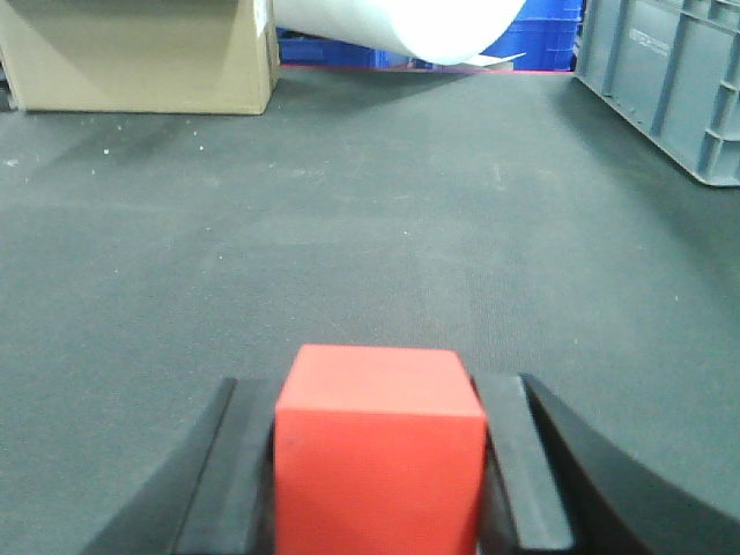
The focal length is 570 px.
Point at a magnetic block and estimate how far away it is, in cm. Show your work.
Position in the image: (380, 444)
Edges: (274, 450), (486, 450)
Size in pixels = 486 - 274 = 212 px
Physical size ≈ 3.2 cm
Distance from the camera = focal length × physical size / size in pixels = 570 × 3.2 / 212 = 8.6 cm
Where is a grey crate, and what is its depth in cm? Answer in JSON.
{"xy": [671, 81], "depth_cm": 81.8}
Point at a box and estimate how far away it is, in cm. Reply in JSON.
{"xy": [140, 59], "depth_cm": 97.2}
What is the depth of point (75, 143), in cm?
90.9
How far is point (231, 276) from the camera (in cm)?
59.1
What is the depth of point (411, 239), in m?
0.650
